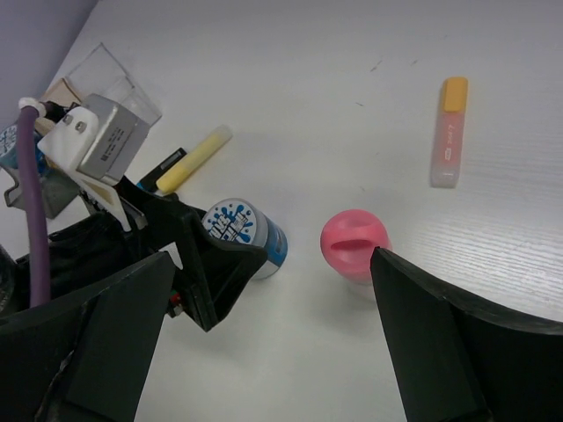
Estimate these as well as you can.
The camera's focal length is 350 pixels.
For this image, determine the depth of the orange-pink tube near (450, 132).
329 millimeters.
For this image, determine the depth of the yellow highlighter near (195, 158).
442 millimeters.
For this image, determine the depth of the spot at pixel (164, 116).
517 millimeters.
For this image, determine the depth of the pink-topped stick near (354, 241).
207 millimeters.
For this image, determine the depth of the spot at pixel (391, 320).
124 millimeters.
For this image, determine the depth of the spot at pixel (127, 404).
107 millimeters.
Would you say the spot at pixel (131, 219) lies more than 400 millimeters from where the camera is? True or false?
False.
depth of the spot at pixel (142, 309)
117 millimeters.
